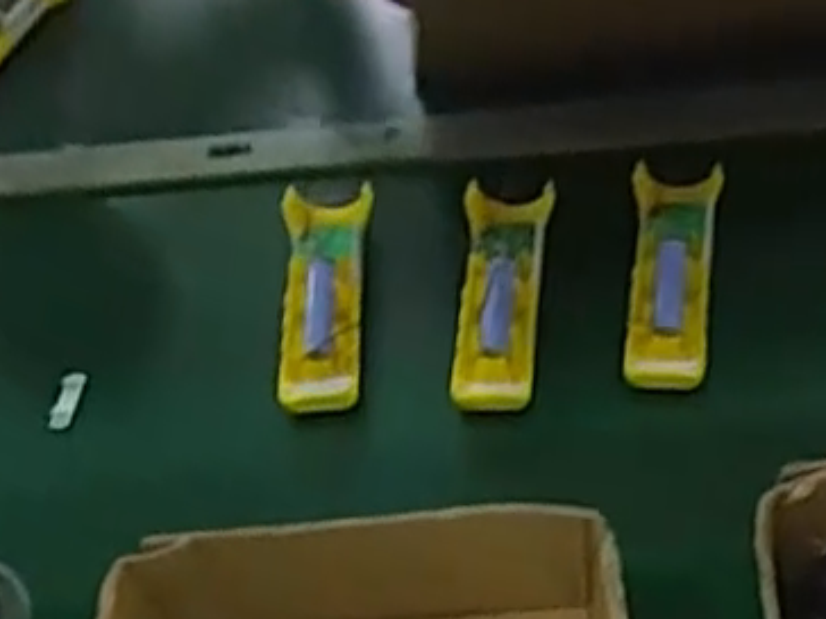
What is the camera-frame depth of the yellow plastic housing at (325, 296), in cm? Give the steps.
Edges: (326, 202), (322, 412)
True span across the line of sight ≈ 12.4 cm
Apparent span = √((326 − 322)² + (412 − 202)²) = 210 px
Focal length ≈ 1360 px
Distance = focal length × true span / apparent span = 1360 × 12.4 / 210 = 80.3 cm
